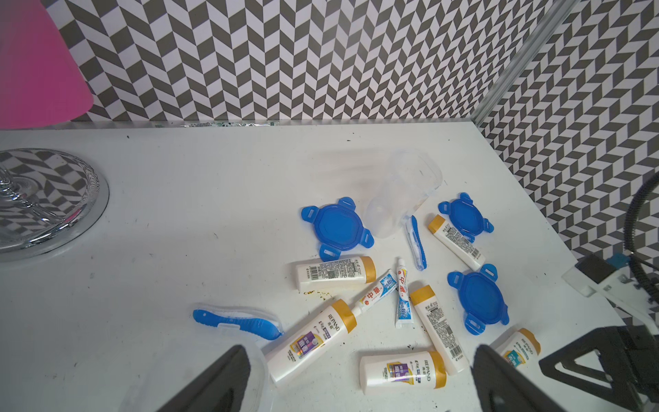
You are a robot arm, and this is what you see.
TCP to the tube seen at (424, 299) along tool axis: 0.213 m
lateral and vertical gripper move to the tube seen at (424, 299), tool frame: right 0.118 m, then down 0.182 m
